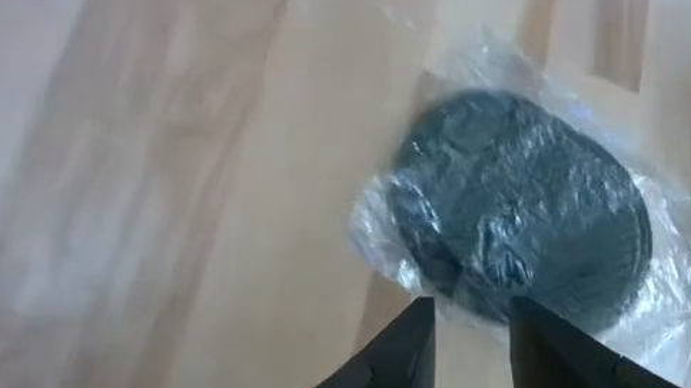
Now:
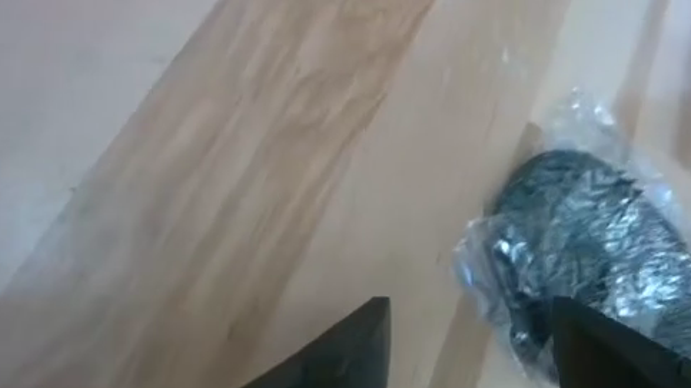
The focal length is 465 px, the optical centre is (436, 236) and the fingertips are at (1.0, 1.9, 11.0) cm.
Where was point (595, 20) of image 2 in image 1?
out of view
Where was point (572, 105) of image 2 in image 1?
[469, 45]
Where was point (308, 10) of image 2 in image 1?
[170, 11]
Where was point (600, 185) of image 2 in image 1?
[509, 121]
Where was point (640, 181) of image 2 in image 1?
[556, 107]
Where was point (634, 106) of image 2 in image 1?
[541, 31]
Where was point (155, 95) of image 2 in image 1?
[37, 126]
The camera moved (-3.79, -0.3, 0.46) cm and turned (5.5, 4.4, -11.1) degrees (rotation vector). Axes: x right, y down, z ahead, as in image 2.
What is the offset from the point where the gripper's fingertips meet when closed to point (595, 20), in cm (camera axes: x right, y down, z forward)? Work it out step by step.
Same point in image 1: out of view, so can't triangulate
Estimated depth: about 17.8 cm
Right of the camera = (x - centre x) * depth / focal length = (595 - 436) * 17.8 / 465 = 6.1 cm
Down from the camera = (y - centre y) * depth / focal length = (20 - 236) * 17.8 / 465 = -8.3 cm
From the fingertips = (right, down, depth) - fingertips = (6.1, -8.3, 17.8) - (1.0, 1.9, 11.0) = (5.1, -10.2, 6.8) cm
Between the fingers? no
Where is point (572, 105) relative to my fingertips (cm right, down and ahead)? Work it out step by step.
Same point in image 1: (469, 45)
Lens distortion: small
Without the rotation = (469, 45) rotated by (-5.5, -4.4, 11.1) degrees = (463, 102)
Shift in x = 463 - 572 = -109 px
Pixels from centre = 463 - 436 = 27 px
Depth = (focal length * move right - pixels from centre * move ahead) / shift = (465 * (-3.79) - 27 * 0.46) / (-109) = (-1762.35 - 12.42) / (-109) = -1774.77 / (-109) = 16.3 cm
Right of the camera = (x - centre x) * depth / focal length = (572 - 436) * 16.3 / 465 = 4.8 cm
Down from the camera = (y - centre y) * depth / focal length = (105 - 236) * 16.3 / 465 = -4.6 cm
From the fingertips = (right, down, depth) - fingertips = (4.8, -4.6, 16.3) - (1.0, 1.9, 11.0) = (3.8, -6.5, 5.3) cm
Between the fingers? no
